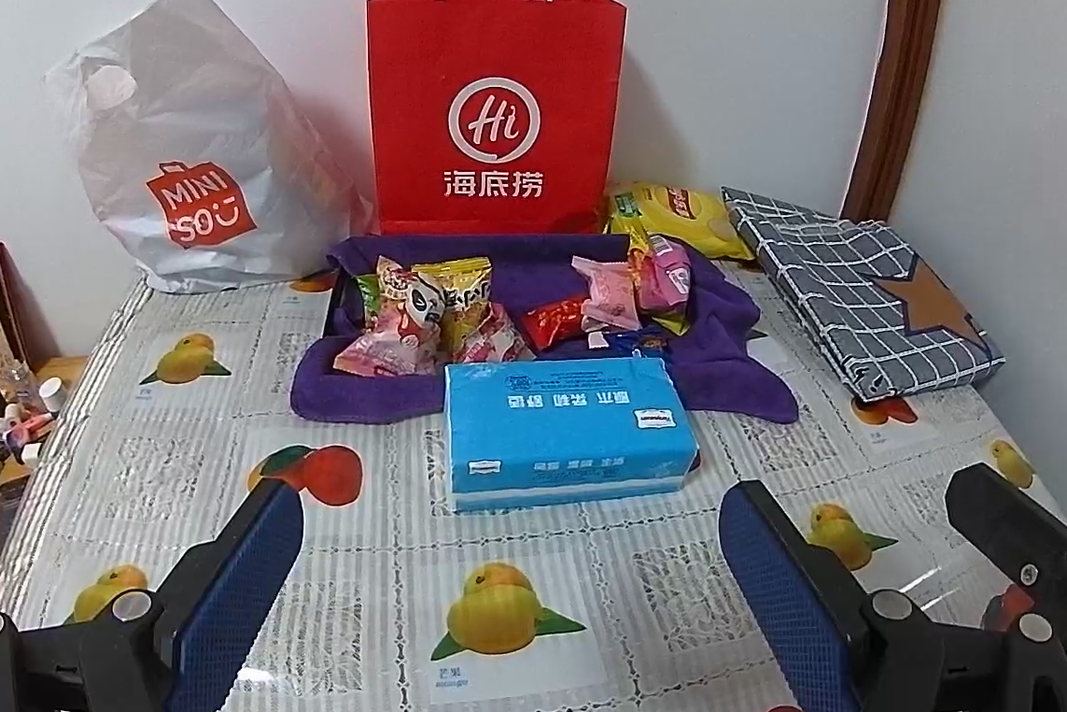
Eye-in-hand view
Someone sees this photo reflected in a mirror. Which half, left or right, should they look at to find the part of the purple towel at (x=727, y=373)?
Left.
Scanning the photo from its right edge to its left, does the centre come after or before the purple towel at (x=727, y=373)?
After.
